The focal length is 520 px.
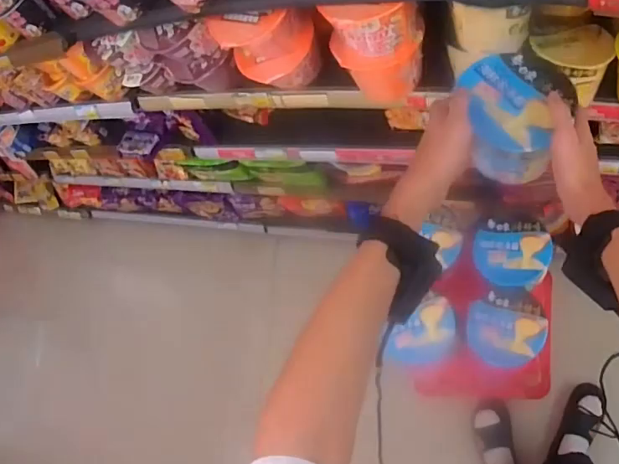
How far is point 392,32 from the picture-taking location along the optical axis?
0.66 metres

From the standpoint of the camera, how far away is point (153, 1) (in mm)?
755

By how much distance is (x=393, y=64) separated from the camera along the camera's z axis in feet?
2.43

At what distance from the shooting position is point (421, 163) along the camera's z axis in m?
0.45

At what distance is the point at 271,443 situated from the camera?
0.30 m

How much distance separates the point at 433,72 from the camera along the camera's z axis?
83.8 centimetres

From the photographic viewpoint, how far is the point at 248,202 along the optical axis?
1.62 metres

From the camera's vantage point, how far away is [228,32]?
777 mm
